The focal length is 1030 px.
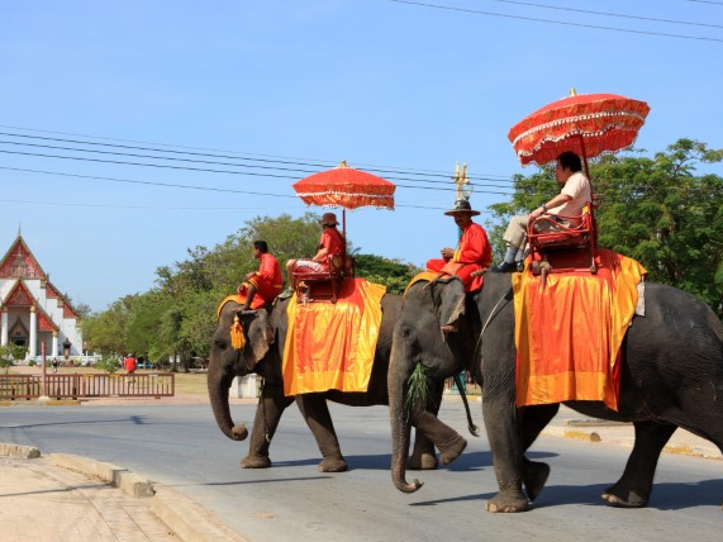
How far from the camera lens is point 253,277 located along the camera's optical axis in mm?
12446

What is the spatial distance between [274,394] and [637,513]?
5.14m

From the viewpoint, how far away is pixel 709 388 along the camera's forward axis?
8.21 metres

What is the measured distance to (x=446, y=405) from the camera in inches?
1254

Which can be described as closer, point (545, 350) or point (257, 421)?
point (545, 350)

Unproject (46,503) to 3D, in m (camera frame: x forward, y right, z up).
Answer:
(9.97, -3.09, -2.28)

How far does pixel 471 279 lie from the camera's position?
9.03 m

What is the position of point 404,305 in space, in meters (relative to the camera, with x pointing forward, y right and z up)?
(9.52, 0.40, -0.32)

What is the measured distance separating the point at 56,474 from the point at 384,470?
13.4 ft

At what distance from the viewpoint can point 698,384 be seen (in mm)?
8225

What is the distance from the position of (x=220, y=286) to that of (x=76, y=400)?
104 feet

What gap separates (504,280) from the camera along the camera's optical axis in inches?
359

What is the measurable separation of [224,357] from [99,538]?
471 centimetres

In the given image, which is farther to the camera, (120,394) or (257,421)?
(120,394)

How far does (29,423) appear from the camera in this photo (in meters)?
23.3

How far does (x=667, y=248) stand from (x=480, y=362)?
2512 centimetres

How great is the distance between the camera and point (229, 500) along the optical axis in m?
10.1

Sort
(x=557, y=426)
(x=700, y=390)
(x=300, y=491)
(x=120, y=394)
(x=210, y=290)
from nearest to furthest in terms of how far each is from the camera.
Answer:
(x=700, y=390), (x=300, y=491), (x=557, y=426), (x=120, y=394), (x=210, y=290)

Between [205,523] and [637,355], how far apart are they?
3730mm

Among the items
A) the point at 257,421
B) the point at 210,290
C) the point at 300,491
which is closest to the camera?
the point at 300,491

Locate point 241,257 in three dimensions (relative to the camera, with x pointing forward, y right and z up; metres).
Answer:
(62.90, -7.38, 0.81)

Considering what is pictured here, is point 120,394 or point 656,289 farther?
point 120,394

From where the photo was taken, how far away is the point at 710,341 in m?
8.31
